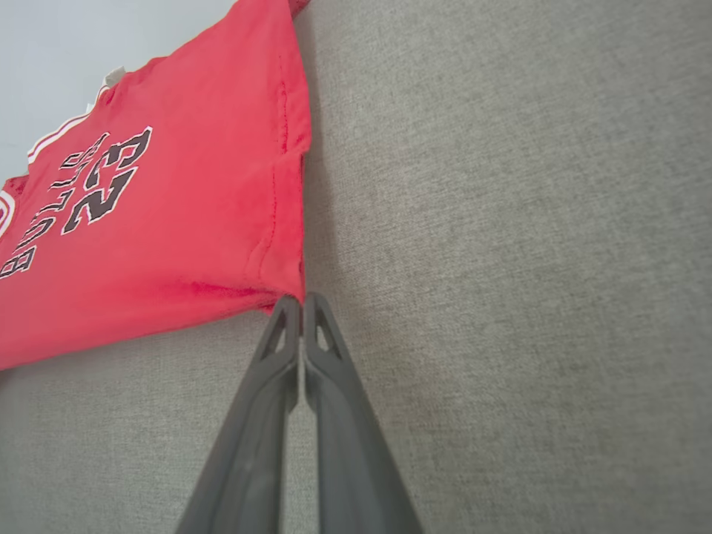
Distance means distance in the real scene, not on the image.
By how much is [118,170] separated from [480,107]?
0.848 feet

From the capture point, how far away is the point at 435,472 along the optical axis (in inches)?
4.52

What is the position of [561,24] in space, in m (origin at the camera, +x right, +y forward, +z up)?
(0.082, 0.160, 0.097)

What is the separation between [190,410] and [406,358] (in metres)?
0.104

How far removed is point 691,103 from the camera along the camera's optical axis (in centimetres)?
12.7

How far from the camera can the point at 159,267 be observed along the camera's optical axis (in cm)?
17.6

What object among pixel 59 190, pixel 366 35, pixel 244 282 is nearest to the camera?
pixel 244 282

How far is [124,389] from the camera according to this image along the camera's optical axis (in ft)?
0.590

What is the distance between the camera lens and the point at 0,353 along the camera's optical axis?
0.195 m

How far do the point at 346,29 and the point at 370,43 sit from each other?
0.029 meters

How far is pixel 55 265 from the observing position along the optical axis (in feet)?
0.747

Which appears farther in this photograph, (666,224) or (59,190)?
(59,190)

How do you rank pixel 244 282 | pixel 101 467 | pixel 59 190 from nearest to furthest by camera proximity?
pixel 244 282 < pixel 101 467 < pixel 59 190

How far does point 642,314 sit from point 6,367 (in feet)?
1.046

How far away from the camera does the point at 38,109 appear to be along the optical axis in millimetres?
604

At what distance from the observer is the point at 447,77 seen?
172mm

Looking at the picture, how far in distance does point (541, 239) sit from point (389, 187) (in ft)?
0.202

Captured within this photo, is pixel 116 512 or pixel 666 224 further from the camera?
pixel 116 512

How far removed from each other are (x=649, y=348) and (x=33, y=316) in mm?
293

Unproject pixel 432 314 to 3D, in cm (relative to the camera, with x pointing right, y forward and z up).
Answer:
(2.7, 13.2, -1.7)

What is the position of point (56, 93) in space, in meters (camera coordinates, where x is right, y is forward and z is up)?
(-0.515, 0.588, 0.304)

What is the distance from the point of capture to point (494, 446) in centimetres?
11.1

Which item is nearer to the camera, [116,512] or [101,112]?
[116,512]
